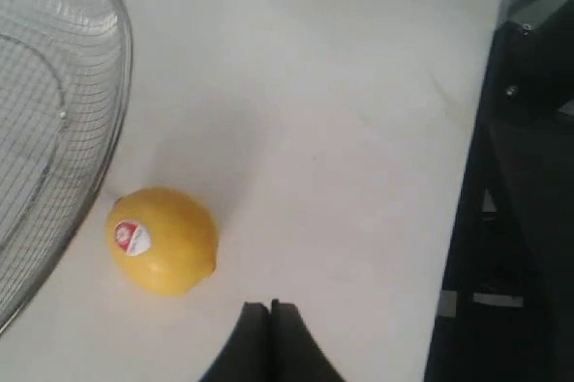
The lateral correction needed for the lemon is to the left.
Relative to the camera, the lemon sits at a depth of 244 millimetres.
